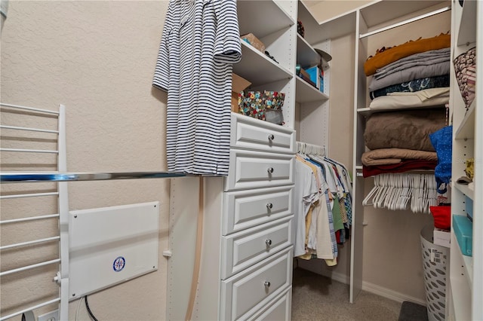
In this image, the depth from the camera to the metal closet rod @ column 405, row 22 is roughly 1.7 m.
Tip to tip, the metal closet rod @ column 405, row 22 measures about 0.6 m.
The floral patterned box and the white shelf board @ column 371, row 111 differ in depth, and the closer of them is the floral patterned box.
